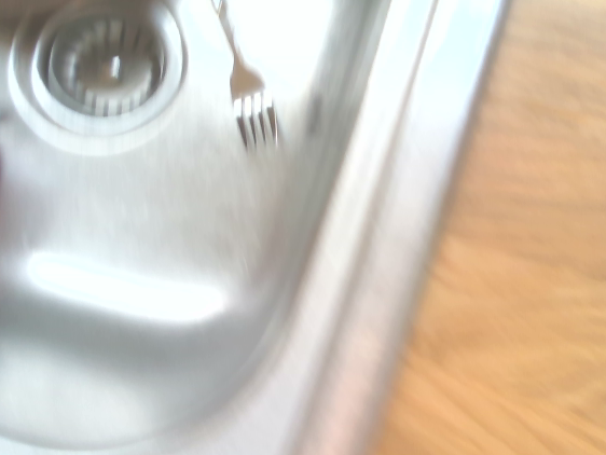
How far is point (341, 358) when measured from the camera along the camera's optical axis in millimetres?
245

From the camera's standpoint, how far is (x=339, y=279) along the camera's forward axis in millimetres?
246

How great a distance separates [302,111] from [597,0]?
22.8cm

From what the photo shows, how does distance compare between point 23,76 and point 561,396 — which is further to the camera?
point 23,76

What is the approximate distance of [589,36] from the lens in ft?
0.794

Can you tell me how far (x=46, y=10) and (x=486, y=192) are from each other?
1.130 feet

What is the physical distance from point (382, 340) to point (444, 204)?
0.056m

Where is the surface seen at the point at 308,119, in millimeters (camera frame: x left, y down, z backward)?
(-4, -73, -441)

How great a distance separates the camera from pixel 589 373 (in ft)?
0.794

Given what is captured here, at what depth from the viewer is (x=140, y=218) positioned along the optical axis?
1.461ft

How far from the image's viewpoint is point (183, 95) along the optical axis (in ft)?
1.465

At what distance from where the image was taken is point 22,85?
45.2 centimetres

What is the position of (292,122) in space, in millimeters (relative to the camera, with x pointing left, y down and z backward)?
(7, -71, -442)

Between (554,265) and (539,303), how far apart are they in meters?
0.015

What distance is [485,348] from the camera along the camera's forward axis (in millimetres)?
244

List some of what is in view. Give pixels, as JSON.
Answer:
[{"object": "sink", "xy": [126, 287]}]

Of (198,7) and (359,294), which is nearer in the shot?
(359,294)

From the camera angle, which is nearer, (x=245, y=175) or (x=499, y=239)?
(x=499, y=239)
